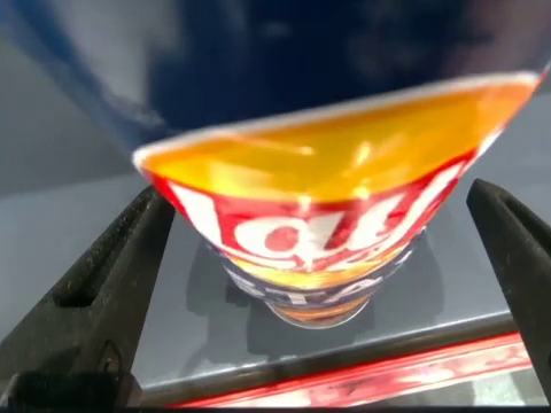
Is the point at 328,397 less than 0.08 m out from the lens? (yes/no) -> no
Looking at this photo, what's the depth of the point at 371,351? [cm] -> 19.3 cm
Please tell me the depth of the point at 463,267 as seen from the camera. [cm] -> 21.0 cm
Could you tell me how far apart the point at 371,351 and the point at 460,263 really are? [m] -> 0.074 m
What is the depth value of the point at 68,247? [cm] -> 22.5 cm
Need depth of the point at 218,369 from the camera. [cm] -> 19.4 cm
